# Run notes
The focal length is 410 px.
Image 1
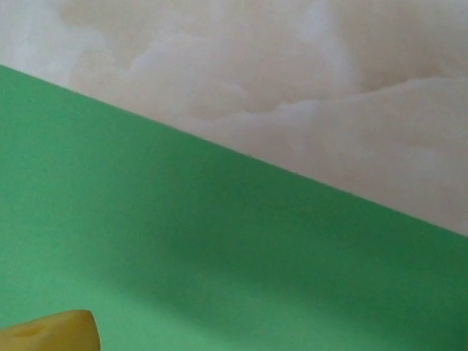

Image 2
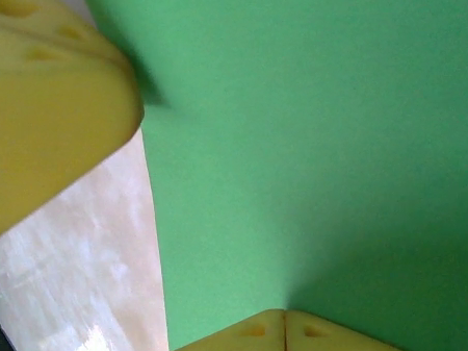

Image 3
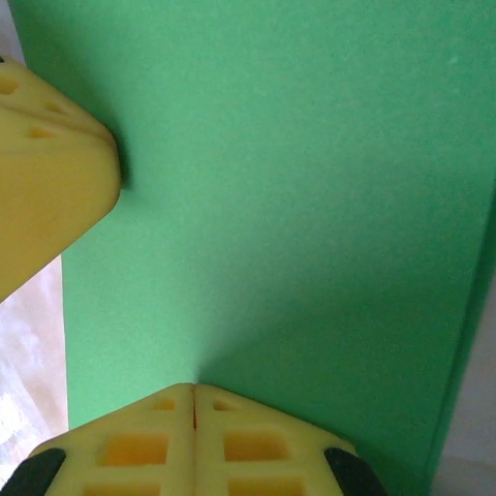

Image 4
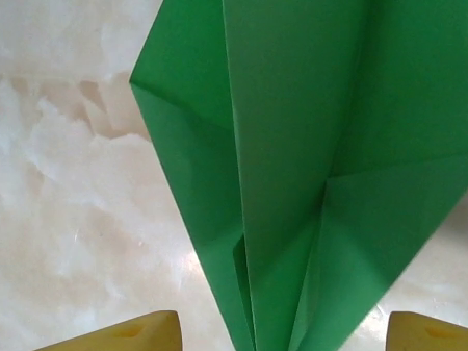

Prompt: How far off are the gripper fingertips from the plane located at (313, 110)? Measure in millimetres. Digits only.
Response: 52

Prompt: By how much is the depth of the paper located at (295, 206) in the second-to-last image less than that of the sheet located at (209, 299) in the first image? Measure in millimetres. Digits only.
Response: 49

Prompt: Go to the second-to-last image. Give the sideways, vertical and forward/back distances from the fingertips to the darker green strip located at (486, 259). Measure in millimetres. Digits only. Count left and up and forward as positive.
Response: [-36, +50, -24]

